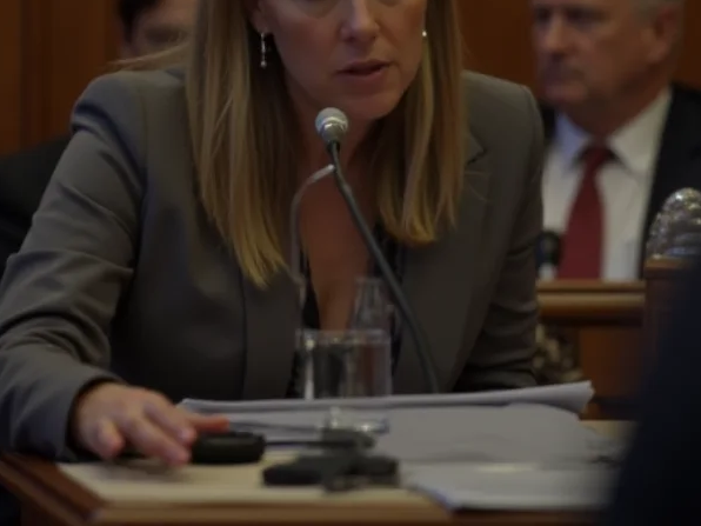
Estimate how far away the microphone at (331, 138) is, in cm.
440.6
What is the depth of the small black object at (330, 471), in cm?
338.7
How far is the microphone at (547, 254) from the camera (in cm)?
848.4
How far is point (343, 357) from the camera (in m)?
4.016
